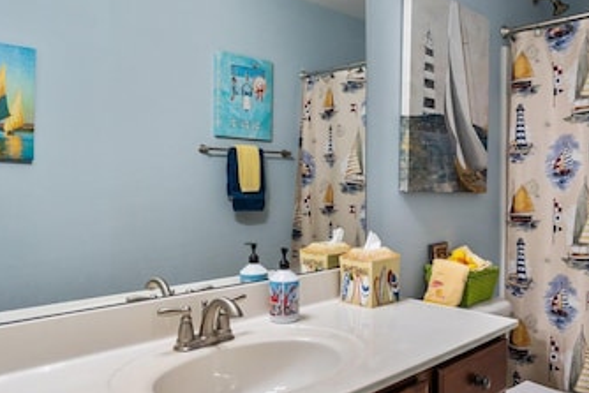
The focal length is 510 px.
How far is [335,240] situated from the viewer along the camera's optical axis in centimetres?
164

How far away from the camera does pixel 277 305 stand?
138 cm

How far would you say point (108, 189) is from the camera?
1.20 m

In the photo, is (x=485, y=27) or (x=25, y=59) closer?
(x=25, y=59)

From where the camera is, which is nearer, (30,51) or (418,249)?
(30,51)

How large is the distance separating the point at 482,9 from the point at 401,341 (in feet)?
5.05

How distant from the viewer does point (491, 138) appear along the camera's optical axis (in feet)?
7.20

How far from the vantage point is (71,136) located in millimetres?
1138

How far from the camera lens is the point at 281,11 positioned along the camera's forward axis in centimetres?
146

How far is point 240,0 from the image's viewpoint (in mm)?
1384

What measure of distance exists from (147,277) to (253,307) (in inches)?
12.0

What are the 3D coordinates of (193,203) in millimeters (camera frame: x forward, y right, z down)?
(1333, -250, 16)

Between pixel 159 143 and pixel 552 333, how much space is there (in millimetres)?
1820

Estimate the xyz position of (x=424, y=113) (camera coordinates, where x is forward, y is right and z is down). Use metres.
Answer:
(1.79, 0.47, -0.30)

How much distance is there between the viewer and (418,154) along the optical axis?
178cm

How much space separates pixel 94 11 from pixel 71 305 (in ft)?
2.08

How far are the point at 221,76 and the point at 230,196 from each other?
317mm

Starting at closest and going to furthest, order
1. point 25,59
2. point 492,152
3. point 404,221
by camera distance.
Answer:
1. point 25,59
2. point 404,221
3. point 492,152

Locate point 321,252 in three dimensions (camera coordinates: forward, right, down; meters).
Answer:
(1.60, 0.09, 0.17)

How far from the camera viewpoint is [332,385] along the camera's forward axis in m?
0.96

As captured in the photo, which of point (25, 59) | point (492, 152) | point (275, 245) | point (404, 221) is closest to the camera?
point (25, 59)

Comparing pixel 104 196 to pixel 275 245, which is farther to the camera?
pixel 275 245

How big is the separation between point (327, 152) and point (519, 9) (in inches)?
55.9
